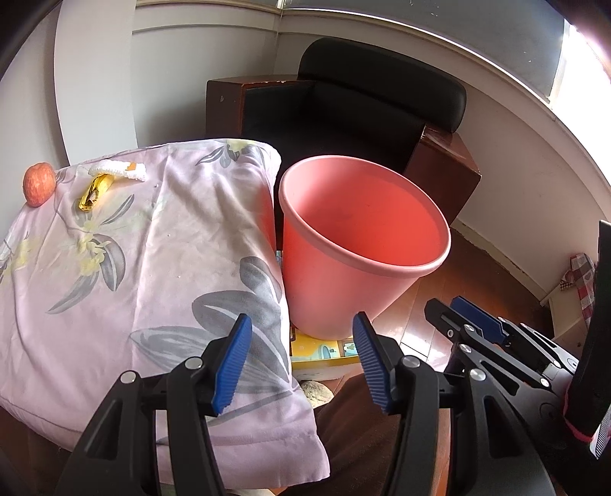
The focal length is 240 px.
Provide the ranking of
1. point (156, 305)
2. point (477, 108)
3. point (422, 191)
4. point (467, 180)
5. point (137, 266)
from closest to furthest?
1. point (156, 305)
2. point (137, 266)
3. point (422, 191)
4. point (467, 180)
5. point (477, 108)

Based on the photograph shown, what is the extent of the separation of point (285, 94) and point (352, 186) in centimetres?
68.5

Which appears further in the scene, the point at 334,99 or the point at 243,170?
the point at 334,99

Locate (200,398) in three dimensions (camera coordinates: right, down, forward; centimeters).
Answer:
(-3.4, 4.6, 6.2)

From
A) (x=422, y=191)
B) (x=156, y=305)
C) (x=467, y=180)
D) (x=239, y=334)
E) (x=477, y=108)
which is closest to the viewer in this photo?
(x=239, y=334)

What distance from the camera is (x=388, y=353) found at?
85mm

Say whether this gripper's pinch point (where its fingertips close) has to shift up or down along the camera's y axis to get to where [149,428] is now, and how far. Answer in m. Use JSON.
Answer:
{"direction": "down", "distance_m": 0.021}

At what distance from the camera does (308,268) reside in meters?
0.249

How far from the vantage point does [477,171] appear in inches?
16.99

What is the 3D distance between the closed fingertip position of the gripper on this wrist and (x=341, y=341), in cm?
29.7

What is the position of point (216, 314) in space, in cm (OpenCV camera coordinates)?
(-7.1, 4.5, 17.9)

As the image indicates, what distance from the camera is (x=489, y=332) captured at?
0.126 meters

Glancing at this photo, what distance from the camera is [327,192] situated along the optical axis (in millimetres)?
374

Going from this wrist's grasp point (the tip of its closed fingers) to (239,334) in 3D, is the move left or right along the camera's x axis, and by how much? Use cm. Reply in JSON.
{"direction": "left", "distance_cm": 3.0}

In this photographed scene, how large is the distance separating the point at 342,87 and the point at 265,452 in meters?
1.189

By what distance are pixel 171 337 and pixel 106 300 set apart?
0.283ft

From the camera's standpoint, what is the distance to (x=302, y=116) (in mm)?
957

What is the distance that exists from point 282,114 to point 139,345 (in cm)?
96.7

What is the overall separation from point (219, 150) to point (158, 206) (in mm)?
152

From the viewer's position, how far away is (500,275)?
1.065 metres

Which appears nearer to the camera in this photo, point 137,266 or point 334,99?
point 137,266

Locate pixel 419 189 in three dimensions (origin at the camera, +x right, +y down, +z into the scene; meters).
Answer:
(0.177, -0.106, 0.318)

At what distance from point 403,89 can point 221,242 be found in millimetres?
1025

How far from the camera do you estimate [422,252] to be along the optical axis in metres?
0.302

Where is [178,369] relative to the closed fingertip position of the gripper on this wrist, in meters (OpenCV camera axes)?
(-0.044, 0.005, -0.062)

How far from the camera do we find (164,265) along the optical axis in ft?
0.669

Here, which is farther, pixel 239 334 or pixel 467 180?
pixel 467 180
